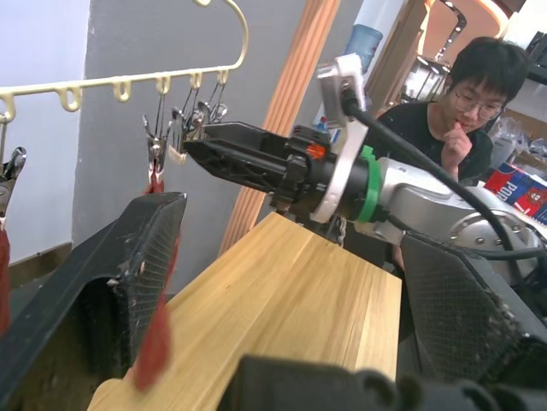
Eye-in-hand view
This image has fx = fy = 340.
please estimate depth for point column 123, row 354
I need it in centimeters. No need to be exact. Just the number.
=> 7
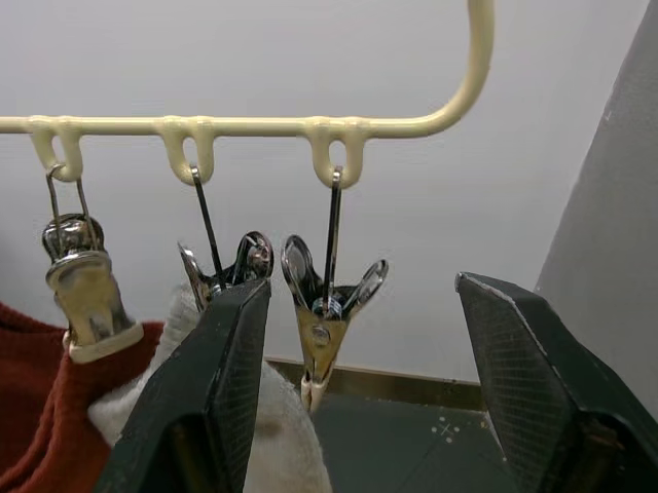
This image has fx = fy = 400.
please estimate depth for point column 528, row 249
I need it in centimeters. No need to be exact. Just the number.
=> 77
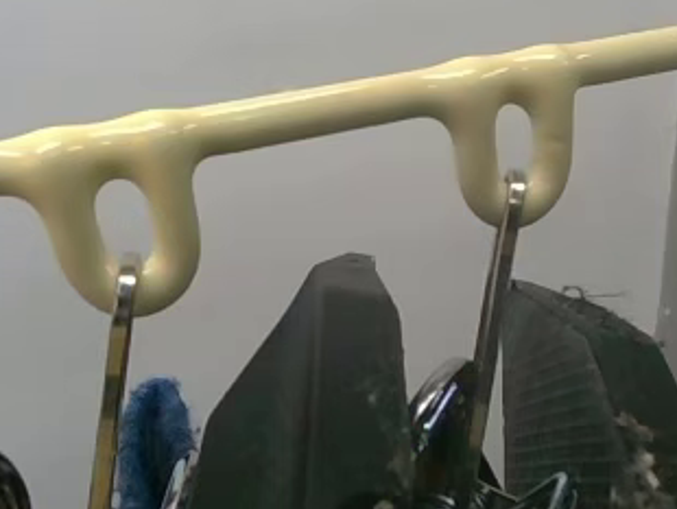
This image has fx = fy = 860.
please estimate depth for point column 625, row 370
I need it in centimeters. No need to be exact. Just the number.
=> 8
